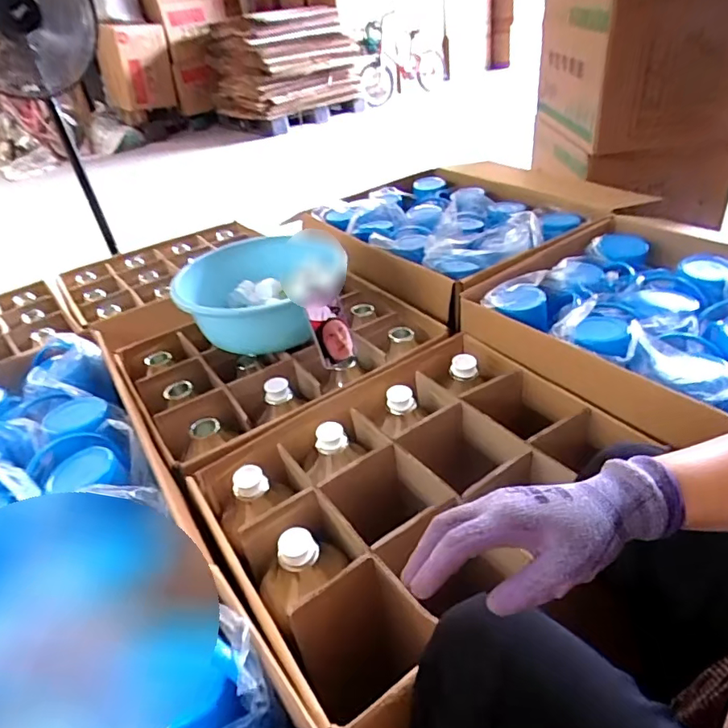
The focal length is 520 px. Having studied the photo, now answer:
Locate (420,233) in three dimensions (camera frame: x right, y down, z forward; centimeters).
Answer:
(14.2, -32.6, 130.0)

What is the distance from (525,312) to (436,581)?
0.718 m

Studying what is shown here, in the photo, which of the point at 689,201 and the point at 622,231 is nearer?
the point at 622,231

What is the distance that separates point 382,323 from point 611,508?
825mm

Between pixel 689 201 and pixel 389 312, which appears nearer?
pixel 389 312

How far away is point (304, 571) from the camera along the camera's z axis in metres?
0.670

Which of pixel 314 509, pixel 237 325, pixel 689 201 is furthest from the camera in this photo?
pixel 689 201

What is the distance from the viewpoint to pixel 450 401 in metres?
0.924

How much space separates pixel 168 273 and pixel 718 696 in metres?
1.595

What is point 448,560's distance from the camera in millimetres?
360

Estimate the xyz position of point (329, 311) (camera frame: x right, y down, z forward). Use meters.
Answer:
(-0.066, -0.102, 1.011)

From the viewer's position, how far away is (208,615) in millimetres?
531

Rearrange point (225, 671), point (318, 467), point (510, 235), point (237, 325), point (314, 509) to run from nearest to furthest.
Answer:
point (225, 671), point (314, 509), point (318, 467), point (237, 325), point (510, 235)

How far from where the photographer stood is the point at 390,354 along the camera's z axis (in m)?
1.102

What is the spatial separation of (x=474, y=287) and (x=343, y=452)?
1.425 feet

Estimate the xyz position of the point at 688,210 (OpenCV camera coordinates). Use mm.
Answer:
(964, -455, 1546)

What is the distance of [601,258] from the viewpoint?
1.146 m

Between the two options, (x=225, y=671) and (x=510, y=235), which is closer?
(x=225, y=671)

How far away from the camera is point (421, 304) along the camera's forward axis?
121.0 cm

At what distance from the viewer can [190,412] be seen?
984mm

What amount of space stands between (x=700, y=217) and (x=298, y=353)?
1.309m

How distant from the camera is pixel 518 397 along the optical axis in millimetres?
963

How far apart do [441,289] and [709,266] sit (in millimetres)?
526
